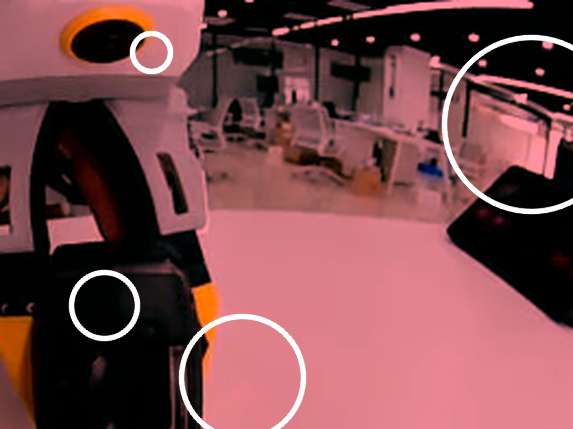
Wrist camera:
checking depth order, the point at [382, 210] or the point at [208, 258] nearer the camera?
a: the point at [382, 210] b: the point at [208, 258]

b

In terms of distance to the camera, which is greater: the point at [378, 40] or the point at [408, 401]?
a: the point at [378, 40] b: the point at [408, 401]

a

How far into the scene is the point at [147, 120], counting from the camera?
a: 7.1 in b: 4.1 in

a

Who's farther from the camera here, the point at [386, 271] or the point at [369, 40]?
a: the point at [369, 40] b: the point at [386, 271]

a

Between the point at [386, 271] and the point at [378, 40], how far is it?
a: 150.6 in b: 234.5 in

b

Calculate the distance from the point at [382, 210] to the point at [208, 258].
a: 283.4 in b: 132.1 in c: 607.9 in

b

